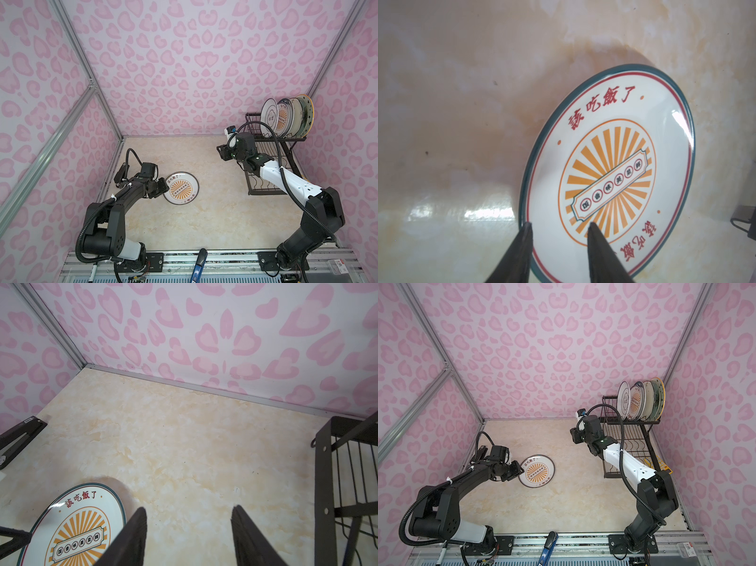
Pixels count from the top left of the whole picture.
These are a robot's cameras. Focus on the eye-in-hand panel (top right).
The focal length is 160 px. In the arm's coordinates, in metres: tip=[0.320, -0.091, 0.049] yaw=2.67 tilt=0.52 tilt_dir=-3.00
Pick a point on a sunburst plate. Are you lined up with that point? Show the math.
Sunburst plate: pixel (608, 159)
Going straight down, the gripper lands at: (539, 204)
Offset right in the picture ≈ 0.070 m
Offset up in the picture ≈ 0.024 m
Picture right, in the arm's axes = (cos(yaw), sin(yaw)) = (cos(2.67), sin(2.67)) = (-0.891, 0.454)
Picture up, in the arm's axes = (-sin(yaw), cos(yaw)) = (-0.454, -0.891)
Move = offset right * picture right + offset up * picture up = 0.070 * (-0.891, 0.454) + 0.024 * (-0.454, -0.891) = (-0.073, 0.010) m
New position = tip + move = (0.320, -0.091) + (-0.073, 0.010) = (0.247, -0.081) m
Distance to move = sqrt((-0.073)^2 + 0.010^2) = 0.074 m
Lined up (within 0.02 m)? 0.074 >= 0.02, so no
